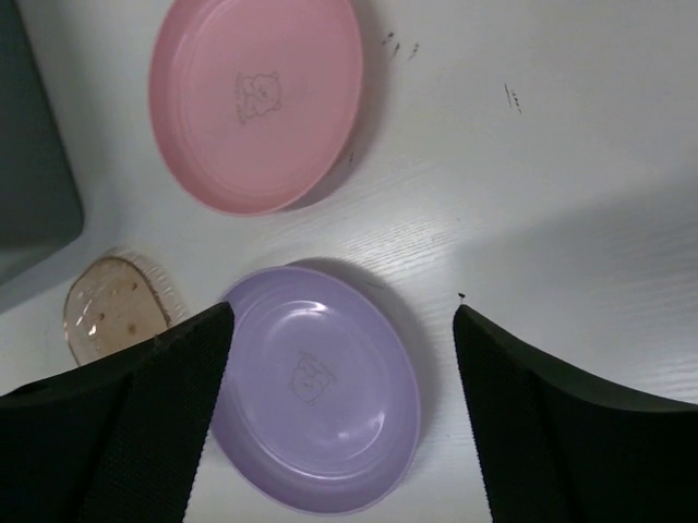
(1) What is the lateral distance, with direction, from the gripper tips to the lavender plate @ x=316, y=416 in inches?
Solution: Looks like 1.2 inches to the left.
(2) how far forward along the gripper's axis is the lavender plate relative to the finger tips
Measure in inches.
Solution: Close to 1.8 inches.
